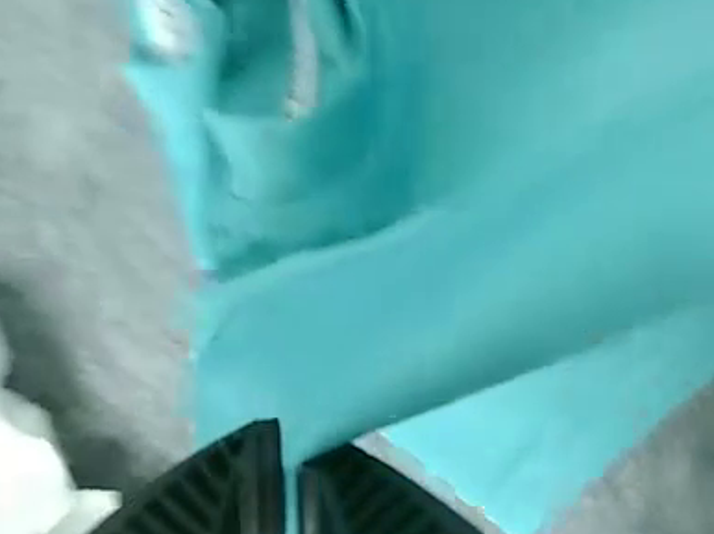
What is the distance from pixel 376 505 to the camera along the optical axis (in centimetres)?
11.0

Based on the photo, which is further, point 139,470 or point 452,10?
point 139,470

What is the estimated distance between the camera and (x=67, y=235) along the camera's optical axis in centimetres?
22.8

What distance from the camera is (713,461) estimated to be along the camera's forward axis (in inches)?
9.08

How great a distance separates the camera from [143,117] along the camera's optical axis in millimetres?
219

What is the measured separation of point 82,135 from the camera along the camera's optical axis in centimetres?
22.2

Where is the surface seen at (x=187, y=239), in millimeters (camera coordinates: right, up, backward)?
(-46, 8, -226)

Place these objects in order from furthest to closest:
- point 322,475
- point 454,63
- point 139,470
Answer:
1. point 139,470
2. point 454,63
3. point 322,475

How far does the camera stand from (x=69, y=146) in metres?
0.223

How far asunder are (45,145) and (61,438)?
8.6 centimetres

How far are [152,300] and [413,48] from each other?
0.097 meters

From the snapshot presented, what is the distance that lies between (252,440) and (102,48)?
0.135 meters

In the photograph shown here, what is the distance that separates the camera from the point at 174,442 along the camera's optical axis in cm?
24.0

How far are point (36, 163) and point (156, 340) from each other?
5.8 centimetres

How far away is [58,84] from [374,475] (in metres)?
0.151

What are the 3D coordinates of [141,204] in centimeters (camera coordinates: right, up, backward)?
(-5.8, 1.7, -22.5)

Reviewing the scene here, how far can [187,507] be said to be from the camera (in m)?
0.106

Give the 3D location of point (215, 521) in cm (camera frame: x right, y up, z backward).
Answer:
(-1.8, -3.2, -10.3)

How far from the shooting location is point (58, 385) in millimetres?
238

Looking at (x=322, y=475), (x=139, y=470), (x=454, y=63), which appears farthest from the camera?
(x=139, y=470)

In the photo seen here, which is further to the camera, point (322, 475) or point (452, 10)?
point (452, 10)

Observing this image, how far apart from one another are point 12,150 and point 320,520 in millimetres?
154
